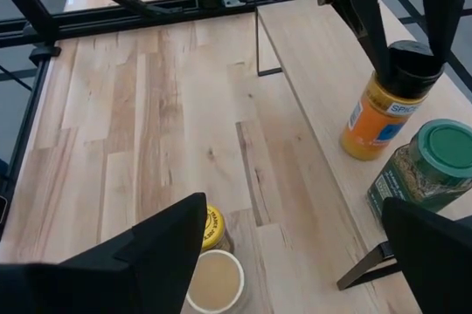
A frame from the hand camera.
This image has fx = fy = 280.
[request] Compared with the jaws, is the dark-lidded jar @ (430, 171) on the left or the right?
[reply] right
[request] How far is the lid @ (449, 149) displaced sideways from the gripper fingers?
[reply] 103 millimeters to the right
